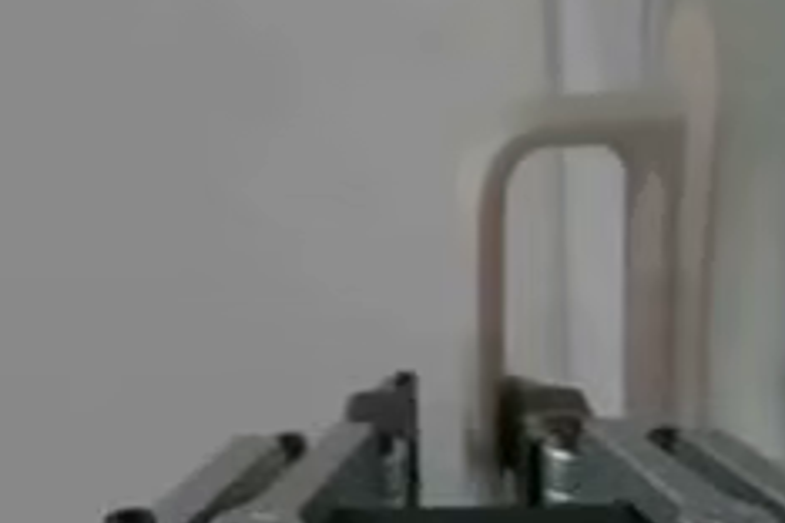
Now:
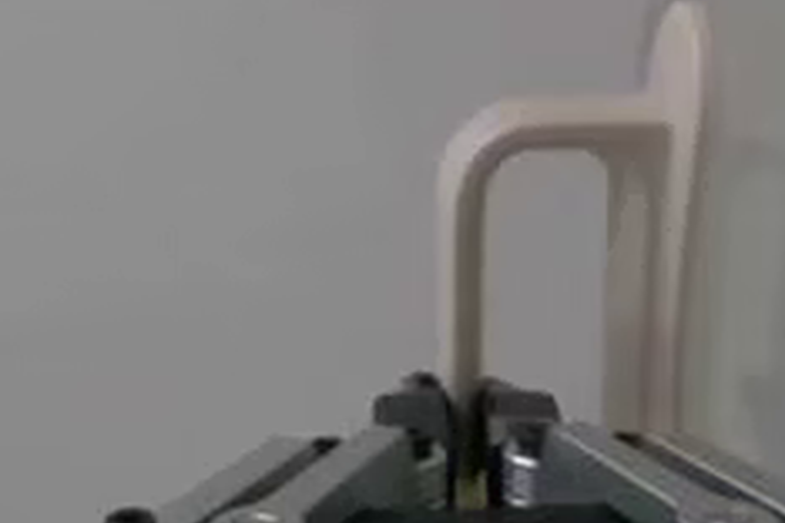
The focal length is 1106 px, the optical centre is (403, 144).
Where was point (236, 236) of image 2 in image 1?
out of view
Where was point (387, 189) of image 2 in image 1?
out of view
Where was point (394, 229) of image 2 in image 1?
out of view
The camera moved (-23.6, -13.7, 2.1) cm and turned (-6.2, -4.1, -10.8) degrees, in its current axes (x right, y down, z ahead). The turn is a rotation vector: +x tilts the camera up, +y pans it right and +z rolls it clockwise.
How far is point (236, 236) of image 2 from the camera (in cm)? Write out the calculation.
In image 1: out of view, so can't triangulate
Estimated depth ≈ 58.7 cm
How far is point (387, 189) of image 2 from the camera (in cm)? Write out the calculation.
In image 1: out of view, so can't triangulate
Estimated depth ≈ 57.2 cm
